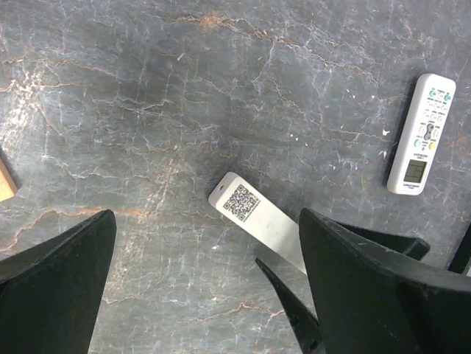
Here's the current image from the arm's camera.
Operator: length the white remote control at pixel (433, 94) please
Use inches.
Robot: 5.1
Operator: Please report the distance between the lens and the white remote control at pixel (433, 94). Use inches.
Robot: 13.0
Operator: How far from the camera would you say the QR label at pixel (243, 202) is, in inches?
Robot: 11.1
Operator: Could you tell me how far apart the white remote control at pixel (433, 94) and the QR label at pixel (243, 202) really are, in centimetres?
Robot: 23.9
